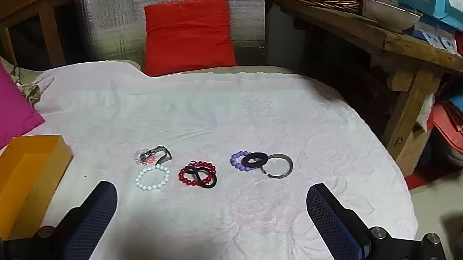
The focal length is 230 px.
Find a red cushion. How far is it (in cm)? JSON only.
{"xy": [189, 33], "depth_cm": 97.5}
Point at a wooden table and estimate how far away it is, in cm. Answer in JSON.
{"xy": [392, 40], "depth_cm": 34.5}
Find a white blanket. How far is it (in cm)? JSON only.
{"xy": [243, 226], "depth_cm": 31.7}
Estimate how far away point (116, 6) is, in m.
1.031
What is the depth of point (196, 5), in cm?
100.0
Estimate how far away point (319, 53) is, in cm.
105.9
